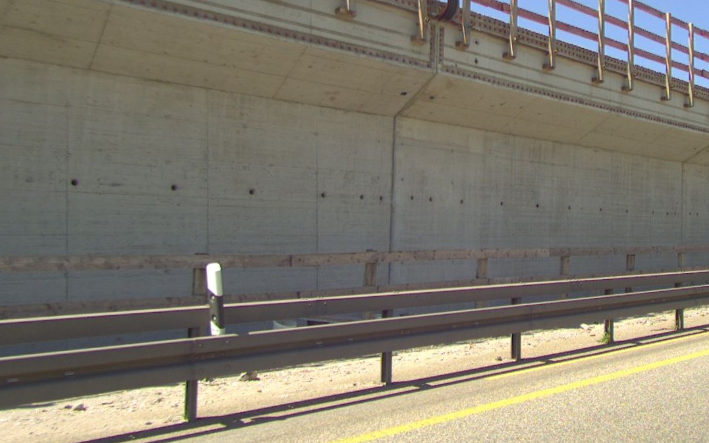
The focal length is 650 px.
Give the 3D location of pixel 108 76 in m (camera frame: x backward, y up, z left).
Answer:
(-8.59, 1.75, 3.06)

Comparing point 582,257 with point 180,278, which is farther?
point 582,257

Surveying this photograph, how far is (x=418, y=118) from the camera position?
37.7ft

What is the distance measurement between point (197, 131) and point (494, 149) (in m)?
5.92

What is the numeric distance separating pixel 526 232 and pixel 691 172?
23.4 ft

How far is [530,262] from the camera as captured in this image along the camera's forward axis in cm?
1311

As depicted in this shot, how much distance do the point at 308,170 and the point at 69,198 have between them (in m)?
3.36

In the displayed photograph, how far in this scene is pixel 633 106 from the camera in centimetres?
1371

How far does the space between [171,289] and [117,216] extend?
1144 mm

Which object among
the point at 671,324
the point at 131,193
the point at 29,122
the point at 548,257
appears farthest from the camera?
the point at 548,257

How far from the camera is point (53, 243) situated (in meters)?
8.19

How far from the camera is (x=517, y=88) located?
1151 cm

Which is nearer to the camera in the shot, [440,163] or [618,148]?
[440,163]

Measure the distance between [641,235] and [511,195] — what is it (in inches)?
191

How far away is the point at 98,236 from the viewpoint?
27.8 feet

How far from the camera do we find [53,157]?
27.0 ft

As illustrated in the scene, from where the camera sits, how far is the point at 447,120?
466 inches

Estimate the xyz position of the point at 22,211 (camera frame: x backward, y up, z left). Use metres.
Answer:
(-8.01, 0.11, 3.83)

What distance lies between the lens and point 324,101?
10.3 meters

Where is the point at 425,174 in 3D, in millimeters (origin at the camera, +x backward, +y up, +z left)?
(-11551, 798, -1277)

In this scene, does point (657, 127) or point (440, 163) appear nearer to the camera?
point (440, 163)

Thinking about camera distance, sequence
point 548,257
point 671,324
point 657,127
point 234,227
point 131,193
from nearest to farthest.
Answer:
1. point 131,193
2. point 234,227
3. point 671,324
4. point 548,257
5. point 657,127

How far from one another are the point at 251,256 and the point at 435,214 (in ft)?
15.1
